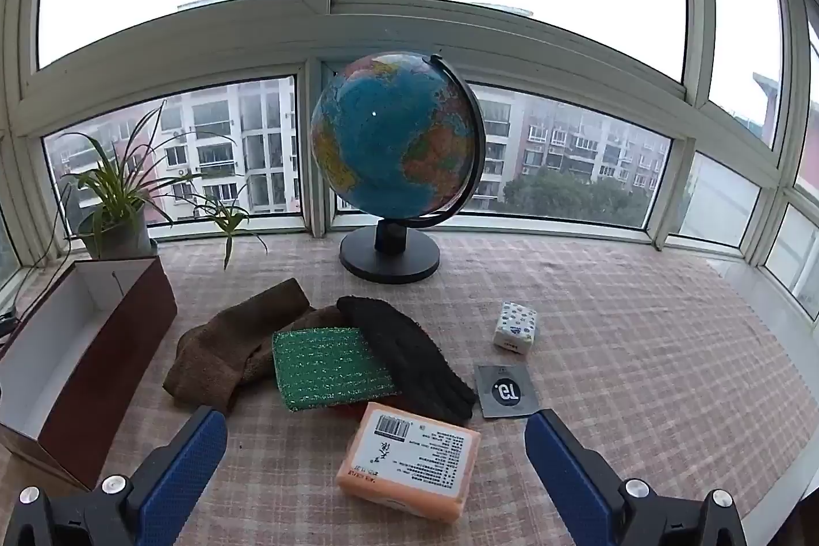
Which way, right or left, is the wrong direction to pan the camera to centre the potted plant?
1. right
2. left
1
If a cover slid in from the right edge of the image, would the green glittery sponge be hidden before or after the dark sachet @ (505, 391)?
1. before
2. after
2
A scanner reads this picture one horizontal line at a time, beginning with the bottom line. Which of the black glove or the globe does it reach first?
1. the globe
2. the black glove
2
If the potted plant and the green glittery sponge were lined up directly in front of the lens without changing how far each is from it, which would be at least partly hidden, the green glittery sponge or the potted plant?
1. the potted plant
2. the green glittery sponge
1
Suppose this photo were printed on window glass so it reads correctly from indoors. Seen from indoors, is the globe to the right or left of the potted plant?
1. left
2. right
2
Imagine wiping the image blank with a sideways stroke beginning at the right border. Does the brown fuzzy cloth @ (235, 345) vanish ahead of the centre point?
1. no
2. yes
1
